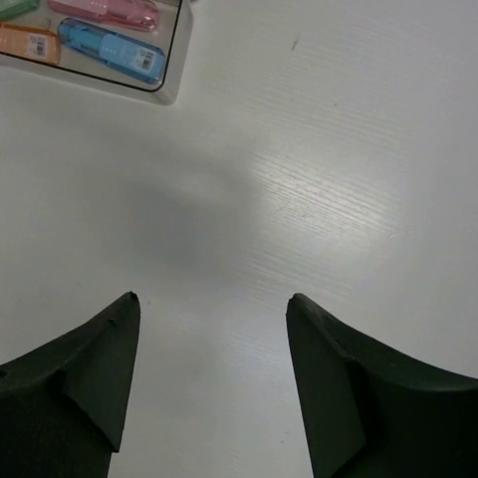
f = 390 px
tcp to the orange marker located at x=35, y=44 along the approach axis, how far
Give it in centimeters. 23.0
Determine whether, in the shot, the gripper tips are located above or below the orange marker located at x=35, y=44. below
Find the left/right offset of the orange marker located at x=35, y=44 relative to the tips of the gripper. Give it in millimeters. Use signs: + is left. +137
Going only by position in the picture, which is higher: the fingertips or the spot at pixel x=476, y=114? the spot at pixel x=476, y=114
